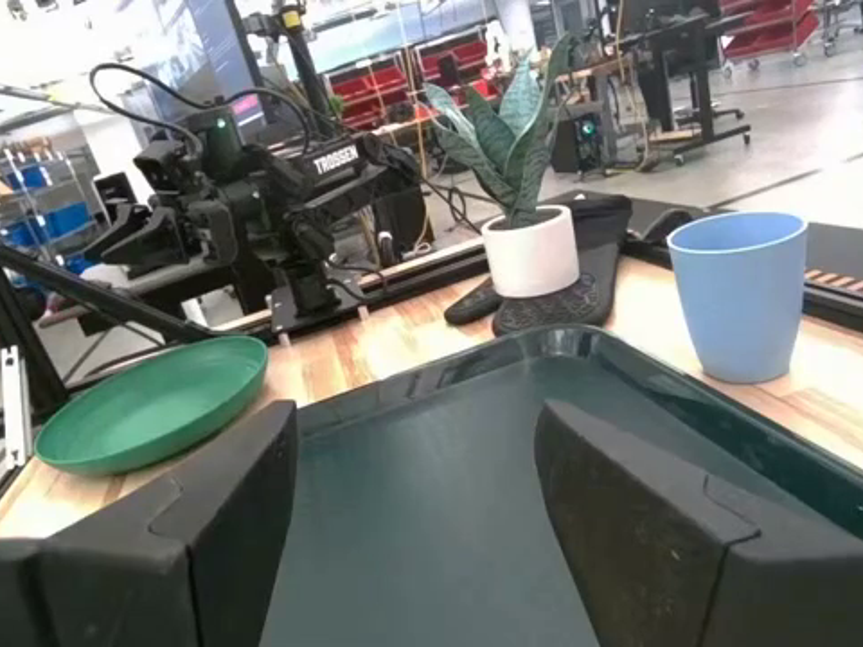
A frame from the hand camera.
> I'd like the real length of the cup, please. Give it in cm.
close to 12.2 cm
